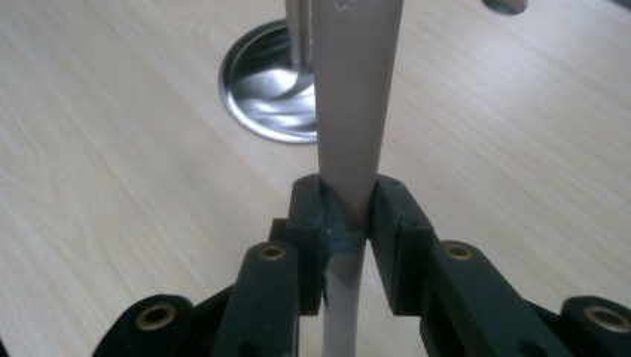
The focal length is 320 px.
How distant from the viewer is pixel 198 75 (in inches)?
11.59

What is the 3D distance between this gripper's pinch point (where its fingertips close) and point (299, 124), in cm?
16.7

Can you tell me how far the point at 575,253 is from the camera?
23.3 centimetres

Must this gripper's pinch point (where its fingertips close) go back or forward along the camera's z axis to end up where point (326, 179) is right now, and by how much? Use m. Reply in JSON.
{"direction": "back", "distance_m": 0.023}

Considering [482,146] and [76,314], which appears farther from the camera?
[482,146]

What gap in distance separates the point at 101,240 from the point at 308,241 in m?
0.217

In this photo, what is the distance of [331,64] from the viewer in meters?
0.067

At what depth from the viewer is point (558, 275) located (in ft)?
0.742

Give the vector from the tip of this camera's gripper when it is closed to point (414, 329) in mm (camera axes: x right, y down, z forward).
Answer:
(56, 92, 97)

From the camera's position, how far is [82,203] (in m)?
0.240

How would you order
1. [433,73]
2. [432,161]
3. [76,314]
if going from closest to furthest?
1. [76,314]
2. [432,161]
3. [433,73]

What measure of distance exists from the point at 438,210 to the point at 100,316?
0.244 m

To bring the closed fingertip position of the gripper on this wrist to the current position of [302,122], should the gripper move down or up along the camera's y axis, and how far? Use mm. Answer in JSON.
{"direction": "up", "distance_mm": 53}

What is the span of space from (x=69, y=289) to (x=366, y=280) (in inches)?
7.88

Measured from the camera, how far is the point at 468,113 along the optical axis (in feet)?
0.931

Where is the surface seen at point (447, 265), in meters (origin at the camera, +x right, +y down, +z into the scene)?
(0.027, 0.018, 0.066)

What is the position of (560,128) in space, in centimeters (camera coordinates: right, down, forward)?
(21.4, -4.3, 28.0)

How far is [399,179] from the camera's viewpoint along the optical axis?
0.255 m

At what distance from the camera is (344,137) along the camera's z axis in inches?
3.08

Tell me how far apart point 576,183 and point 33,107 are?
45.6 cm

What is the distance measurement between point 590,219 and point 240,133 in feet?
0.923

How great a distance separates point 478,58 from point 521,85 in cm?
4.7

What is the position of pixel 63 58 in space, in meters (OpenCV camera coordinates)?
(-0.235, -0.112, 0.300)

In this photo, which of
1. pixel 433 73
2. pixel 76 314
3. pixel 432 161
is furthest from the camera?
pixel 433 73

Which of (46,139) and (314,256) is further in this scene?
(46,139)

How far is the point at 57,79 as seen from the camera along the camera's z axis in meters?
0.289
